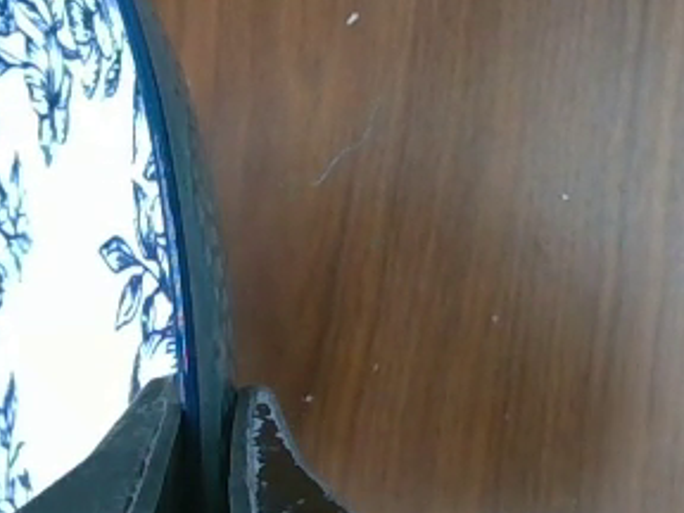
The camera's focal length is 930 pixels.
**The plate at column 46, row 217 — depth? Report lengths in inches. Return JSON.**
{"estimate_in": 10}

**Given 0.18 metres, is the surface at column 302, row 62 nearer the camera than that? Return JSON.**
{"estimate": false}

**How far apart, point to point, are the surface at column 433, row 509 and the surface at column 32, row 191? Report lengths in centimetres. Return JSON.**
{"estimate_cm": 18}

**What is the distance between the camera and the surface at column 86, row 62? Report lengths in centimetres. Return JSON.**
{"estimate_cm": 21}

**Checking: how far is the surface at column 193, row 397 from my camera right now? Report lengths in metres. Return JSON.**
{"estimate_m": 0.12}

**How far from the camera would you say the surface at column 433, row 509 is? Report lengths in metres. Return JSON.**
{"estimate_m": 0.34}

